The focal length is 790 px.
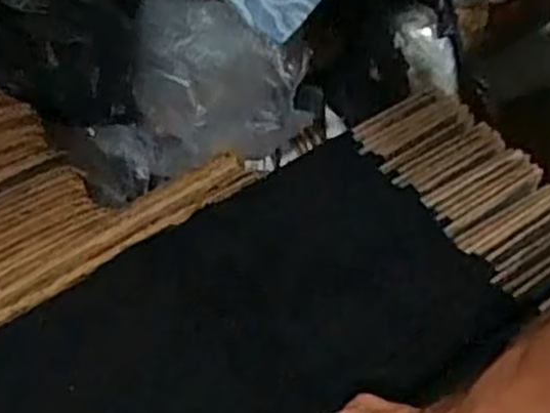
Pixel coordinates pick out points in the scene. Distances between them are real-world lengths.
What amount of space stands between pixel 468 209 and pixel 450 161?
0.214 ft

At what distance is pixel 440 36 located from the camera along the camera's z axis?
3.864 feet

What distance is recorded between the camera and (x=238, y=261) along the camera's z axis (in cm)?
79.9

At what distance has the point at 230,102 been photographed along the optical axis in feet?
3.579

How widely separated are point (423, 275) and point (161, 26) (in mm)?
540

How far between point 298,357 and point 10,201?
1.161ft

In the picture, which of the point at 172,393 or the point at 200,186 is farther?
the point at 200,186

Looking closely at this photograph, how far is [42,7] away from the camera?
1064 mm

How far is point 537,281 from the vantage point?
822 mm

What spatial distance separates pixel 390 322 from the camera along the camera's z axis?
2.579ft

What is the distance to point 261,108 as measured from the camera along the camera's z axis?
1075mm

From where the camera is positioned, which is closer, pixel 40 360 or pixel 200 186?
pixel 40 360

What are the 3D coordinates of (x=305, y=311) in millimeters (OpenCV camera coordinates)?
(29, 101, 784)

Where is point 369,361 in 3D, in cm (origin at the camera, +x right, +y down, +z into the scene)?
(8.8, 14.5, 76.6)

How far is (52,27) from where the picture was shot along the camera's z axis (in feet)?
3.432

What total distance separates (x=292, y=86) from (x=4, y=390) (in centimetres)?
57.8

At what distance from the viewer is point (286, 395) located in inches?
29.27

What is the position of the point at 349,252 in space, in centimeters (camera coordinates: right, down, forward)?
(7.6, 4.6, 82.3)

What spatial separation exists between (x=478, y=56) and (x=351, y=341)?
1.246m

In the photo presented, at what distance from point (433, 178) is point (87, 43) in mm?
511
